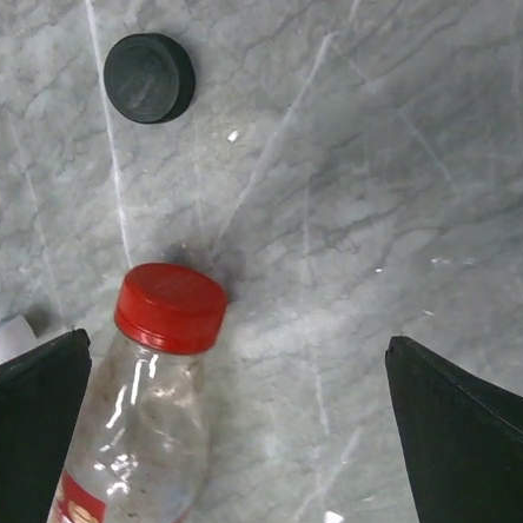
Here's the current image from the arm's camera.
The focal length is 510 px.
A scanner reads this picture one horizontal line at a time, beginning with the top line. Which of the black cap @ [147, 65] or the red cap @ [171, 300] does it reach first?
the black cap
Would the red cap @ [171, 300] be cut away before the middle if you cropped the photo bit by bit from its right side?
no
